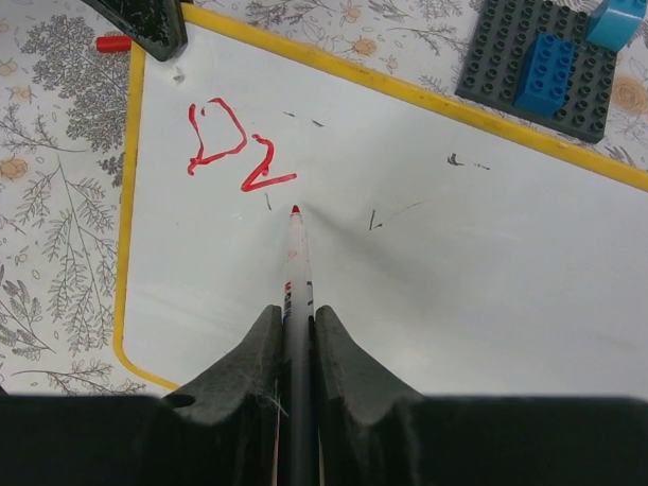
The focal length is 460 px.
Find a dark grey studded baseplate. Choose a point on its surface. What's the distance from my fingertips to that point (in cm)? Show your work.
Where the fingertips would meet: pixel (298, 316), depth: about 14.9 cm
Dark grey studded baseplate: pixel (582, 114), depth: about 38.3 cm
Forward = object depth - fingertip depth = 38.3 - 14.9 = 23.4 cm
Right of the fingertips: about 23.8 cm
Down from the fingertips: about -14.1 cm
Straight-line distance = sqrt(forward^2 + right^2 + down^2) = sqrt(23.4^2 + 23.8^2 + (-14.1)^2) = 36.2 cm
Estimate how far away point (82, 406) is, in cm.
3.3
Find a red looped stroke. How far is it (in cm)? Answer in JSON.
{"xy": [198, 159], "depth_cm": 19.6}
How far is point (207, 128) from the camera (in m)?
0.187
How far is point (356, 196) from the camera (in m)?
0.188
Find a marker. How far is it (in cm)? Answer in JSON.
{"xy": [110, 42], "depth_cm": 37.7}
